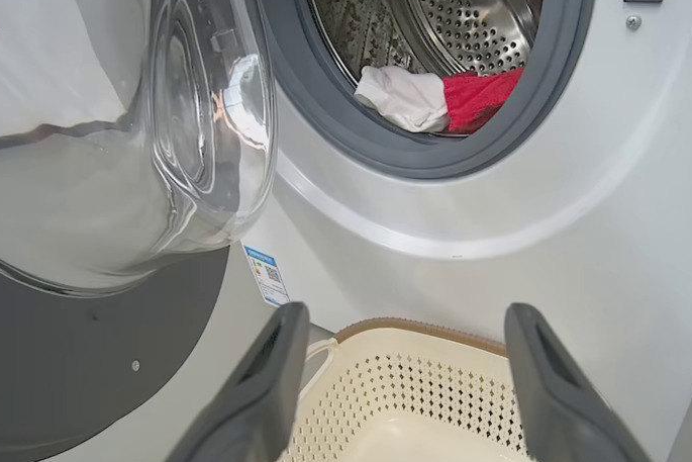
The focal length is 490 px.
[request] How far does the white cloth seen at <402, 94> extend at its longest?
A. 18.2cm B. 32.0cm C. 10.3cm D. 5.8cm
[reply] C
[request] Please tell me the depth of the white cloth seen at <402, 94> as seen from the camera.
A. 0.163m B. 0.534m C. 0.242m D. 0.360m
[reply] B
